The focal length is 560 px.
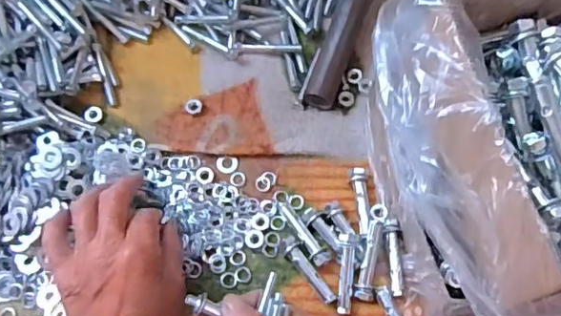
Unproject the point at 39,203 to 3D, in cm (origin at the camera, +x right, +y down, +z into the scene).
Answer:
(-17.7, 3.4, 41.4)

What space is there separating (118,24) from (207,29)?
77 millimetres

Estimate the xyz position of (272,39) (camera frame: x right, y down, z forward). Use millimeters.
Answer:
(-7, -102, 491)

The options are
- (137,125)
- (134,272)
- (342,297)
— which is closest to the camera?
(134,272)

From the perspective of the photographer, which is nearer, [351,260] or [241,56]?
[351,260]

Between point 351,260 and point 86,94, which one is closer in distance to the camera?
point 351,260

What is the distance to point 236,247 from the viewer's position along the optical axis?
418mm

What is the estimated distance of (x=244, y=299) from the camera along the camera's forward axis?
36.2 centimetres

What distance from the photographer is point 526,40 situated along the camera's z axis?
31.9 cm

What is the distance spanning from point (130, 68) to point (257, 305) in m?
0.24

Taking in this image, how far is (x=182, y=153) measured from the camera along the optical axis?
0.45m

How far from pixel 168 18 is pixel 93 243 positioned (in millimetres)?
222

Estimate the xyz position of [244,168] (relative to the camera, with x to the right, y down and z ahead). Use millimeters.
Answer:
(-28, 8, 445)

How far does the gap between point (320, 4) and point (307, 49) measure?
0.04m

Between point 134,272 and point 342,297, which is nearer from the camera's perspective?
point 134,272

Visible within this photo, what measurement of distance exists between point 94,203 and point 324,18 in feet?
0.82

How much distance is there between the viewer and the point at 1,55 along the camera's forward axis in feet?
1.47

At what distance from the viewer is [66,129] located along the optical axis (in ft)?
1.45

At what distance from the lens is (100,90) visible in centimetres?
47.2

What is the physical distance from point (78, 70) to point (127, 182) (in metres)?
0.12

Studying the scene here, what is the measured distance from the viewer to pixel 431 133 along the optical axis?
0.28 m

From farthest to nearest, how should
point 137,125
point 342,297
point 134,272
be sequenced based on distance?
point 137,125
point 342,297
point 134,272

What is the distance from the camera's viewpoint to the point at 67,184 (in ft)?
1.38
